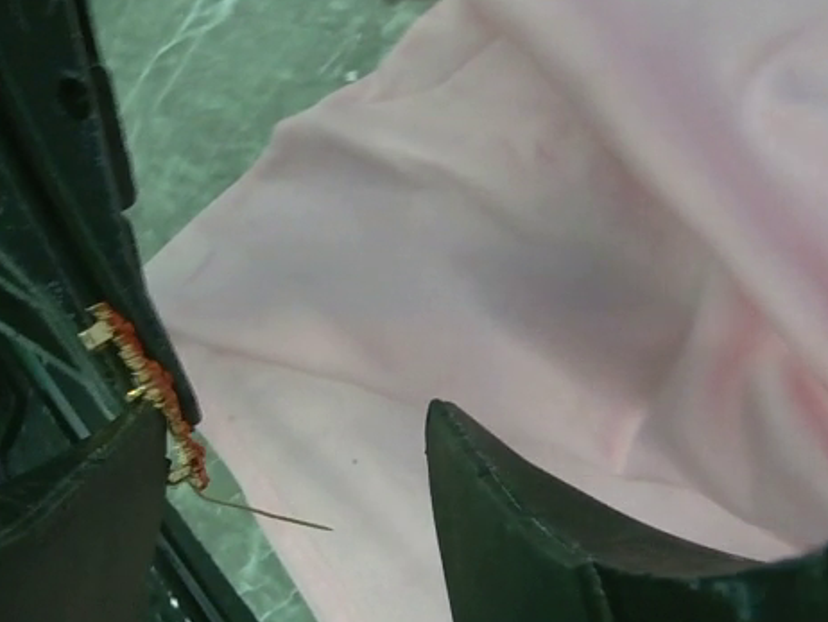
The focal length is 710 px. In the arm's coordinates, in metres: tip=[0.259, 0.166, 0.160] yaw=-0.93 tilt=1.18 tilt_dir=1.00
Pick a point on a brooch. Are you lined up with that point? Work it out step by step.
Brooch: at (149, 395)
Where the gripper would land, going straight down: (569, 430)
Error right in the image ≈ -0.023 m
Error up in the image ≈ 0.005 m
Image right, in the arm's axes = (cos(yaw), sin(yaw)) = (cos(-0.93), sin(-0.93)) = (0.598, -0.802)
Image up, in the arm's axes = (-sin(yaw), cos(yaw)) = (0.802, 0.598)
Move = error right × image right + error up × image up = -0.023 × (0.598, -0.802) + 0.005 × (0.802, 0.598) = (-0.010, 0.021) m
New position = tip + move = (0.259, 0.166) + (-0.010, 0.021) = (0.249, 0.187) m
Length of the move = √((-0.010)² + 0.021²) = 0.023 m
Lined up (within 0.02 m)? 0.023 ≥ 0.02, so no
